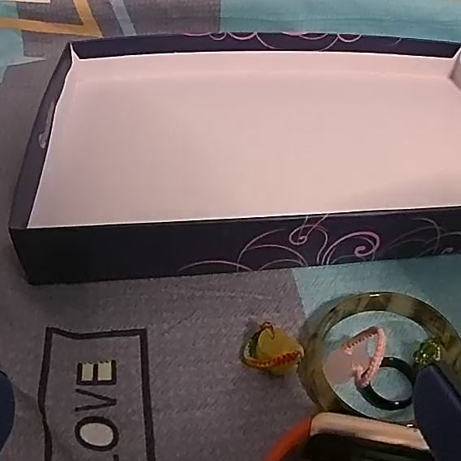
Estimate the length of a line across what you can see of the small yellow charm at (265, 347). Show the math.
Real size ≈ 2.1 cm
Opposite edges: (248, 338), (297, 365)
Size in the image = √((297 - 248)² + (365 - 338)²) = 56 px
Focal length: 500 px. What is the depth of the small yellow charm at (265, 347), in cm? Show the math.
Distance from the camera = focal length · real size / size in the image = 500 · 2.1 / 56 = 18.8 cm
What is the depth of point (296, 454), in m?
0.149
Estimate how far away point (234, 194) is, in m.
0.244
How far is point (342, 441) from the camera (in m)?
0.134
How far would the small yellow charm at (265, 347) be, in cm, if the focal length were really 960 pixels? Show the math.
Distance from the camera = focal length · real size / size in the image = 960 · 2.1 / 56 = 36.0 cm
